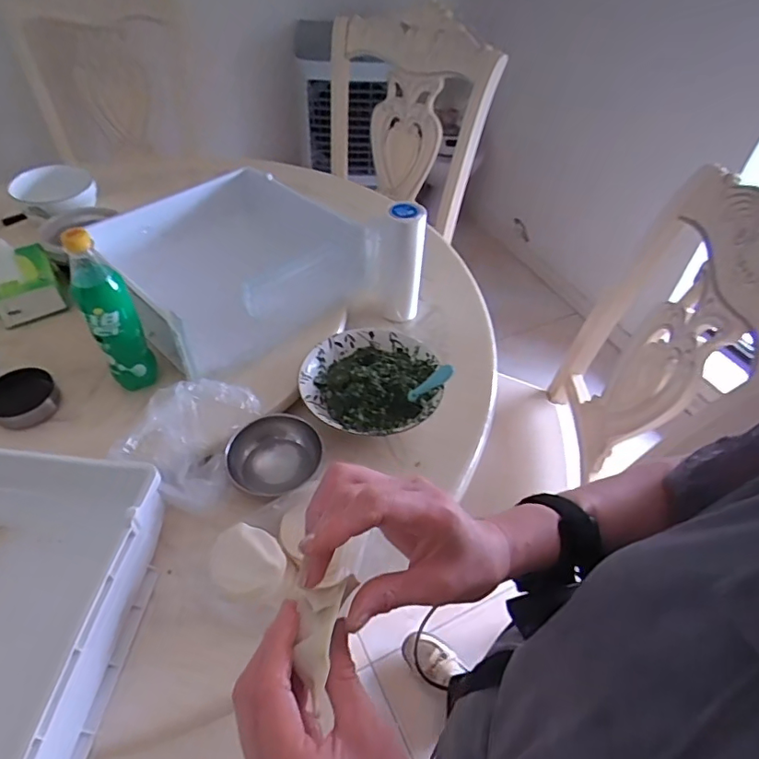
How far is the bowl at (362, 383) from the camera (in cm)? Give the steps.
Opposite edges: (298, 388), (444, 388)
Real size ≈ 21.5 cm
Size in the image = 444 - 298 = 146 px
Focal length ≈ 520 px
Distance from the camera = focal length × real size / size in the image = 520 × 21.5 / 146 = 76.6 cm
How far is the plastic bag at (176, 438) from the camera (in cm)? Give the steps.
Opposite edges: (248, 389), (166, 500)
Real size ≈ 17.7 cm
Size in the image = √((248 - 166)² + (500 - 389)²) = 138 px
Distance from the camera = focal length × real size / size in the image = 520 × 17.7 / 138 = 66.7 cm
